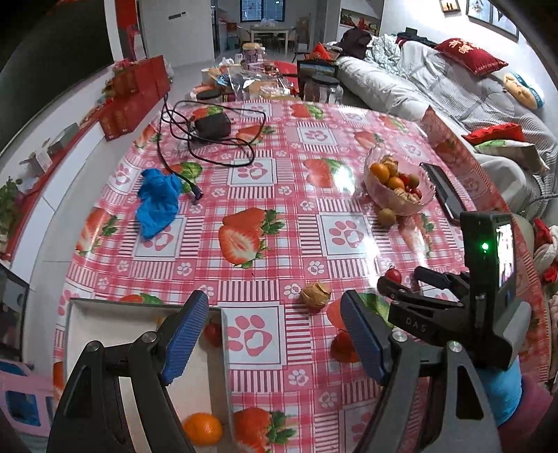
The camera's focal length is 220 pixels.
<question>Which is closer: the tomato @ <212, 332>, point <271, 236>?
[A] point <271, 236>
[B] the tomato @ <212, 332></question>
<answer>[B] the tomato @ <212, 332></answer>
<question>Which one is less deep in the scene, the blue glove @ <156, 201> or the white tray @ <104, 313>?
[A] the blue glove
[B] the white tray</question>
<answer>[B] the white tray</answer>
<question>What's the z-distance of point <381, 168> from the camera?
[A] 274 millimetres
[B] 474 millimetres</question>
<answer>[A] 274 millimetres</answer>
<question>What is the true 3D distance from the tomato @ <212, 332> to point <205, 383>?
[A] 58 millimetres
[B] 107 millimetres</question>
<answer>[A] 58 millimetres</answer>
